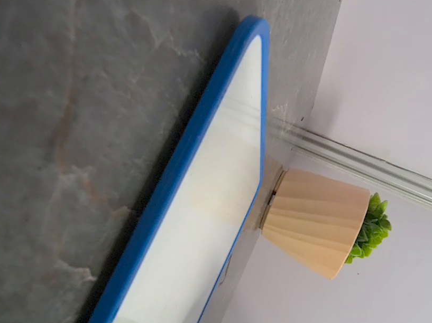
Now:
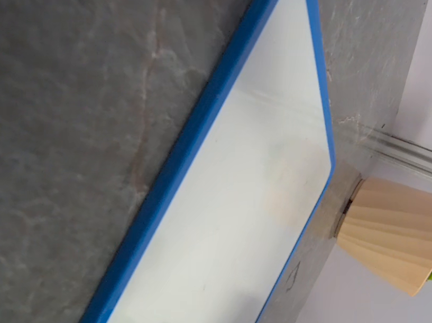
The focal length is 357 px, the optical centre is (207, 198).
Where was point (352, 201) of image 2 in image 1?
[276, 192]
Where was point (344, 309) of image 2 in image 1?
[269, 296]
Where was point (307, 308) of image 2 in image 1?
[234, 299]
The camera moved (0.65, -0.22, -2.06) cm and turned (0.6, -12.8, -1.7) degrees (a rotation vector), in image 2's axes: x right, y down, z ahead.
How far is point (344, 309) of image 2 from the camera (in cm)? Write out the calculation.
Match in image 1: (269, 296)
Lens distortion: small, but non-square pixels can throw off triangulation
Estimated depth ≈ 62.0 cm
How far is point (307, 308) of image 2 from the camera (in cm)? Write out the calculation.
Match in image 1: (234, 299)
Lens distortion: small, but non-square pixels can throw off triangulation
Estimated depth ≈ 63.9 cm
